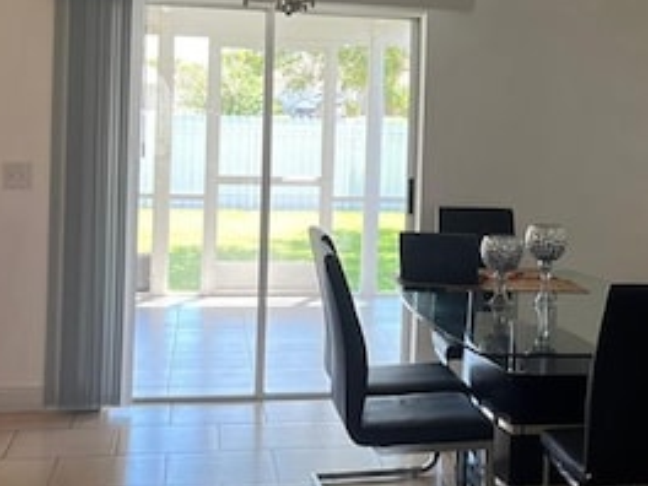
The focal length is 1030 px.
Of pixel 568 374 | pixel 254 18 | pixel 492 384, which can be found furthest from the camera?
pixel 254 18

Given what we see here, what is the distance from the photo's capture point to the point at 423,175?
517 centimetres

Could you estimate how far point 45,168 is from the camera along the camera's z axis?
500 cm

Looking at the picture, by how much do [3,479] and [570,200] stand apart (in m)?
2.87

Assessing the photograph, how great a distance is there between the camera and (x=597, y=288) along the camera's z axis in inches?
161

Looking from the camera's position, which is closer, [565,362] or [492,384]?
[565,362]

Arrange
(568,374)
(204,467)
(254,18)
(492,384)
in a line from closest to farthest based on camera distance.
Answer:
(568,374)
(492,384)
(204,467)
(254,18)

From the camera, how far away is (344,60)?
17.3 ft

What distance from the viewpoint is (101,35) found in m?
4.90

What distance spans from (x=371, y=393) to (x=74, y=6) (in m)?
2.40

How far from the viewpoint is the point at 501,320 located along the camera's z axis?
351cm

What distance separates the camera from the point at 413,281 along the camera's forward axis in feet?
14.1

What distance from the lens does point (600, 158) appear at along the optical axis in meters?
5.20

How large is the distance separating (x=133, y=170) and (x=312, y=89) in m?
0.95

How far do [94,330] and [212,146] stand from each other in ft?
3.35

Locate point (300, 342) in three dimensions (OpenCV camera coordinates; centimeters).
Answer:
(-11, 50, 548)

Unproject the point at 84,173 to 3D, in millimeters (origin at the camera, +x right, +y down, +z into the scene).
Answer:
(-1090, -335, 4984)

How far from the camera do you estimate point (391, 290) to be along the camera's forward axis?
5517 millimetres

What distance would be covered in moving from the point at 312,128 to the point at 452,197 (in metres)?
0.79

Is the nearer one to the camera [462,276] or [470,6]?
[462,276]

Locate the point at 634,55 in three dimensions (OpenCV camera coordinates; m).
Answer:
(1.61, -0.97, 5.14)

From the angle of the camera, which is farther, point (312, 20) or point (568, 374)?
point (312, 20)

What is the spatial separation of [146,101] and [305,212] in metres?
0.95
